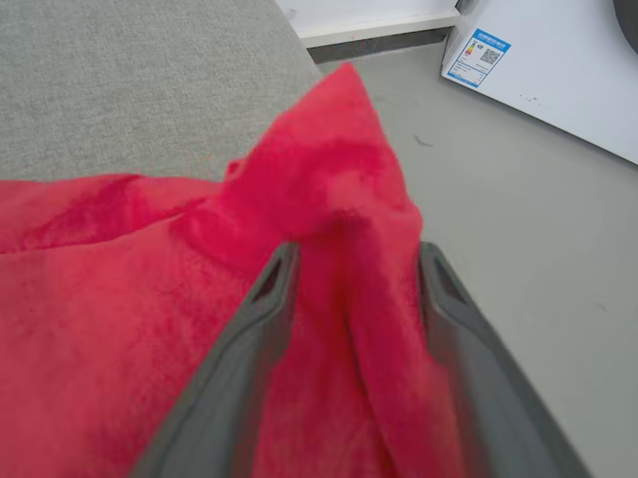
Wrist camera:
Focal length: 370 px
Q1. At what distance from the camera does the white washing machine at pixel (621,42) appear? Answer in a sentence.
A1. Seen from the camera, the white washing machine at pixel (621,42) lies at a depth of 51.7 centimeters.

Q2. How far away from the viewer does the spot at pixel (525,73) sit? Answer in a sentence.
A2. Relative to the camera, the spot at pixel (525,73) sits at a depth of 62.7 centimeters.

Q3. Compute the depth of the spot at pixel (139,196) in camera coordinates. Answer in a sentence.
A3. By my estimate, the spot at pixel (139,196) is 14.0 centimeters from the camera.

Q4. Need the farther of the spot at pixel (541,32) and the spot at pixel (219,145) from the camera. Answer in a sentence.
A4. Checking the spot at pixel (541,32) against the spot at pixel (219,145), the farther from the camera turns out to be the spot at pixel (541,32).

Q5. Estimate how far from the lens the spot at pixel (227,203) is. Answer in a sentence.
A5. The spot at pixel (227,203) has a depth from the camera of 12.5 centimeters.

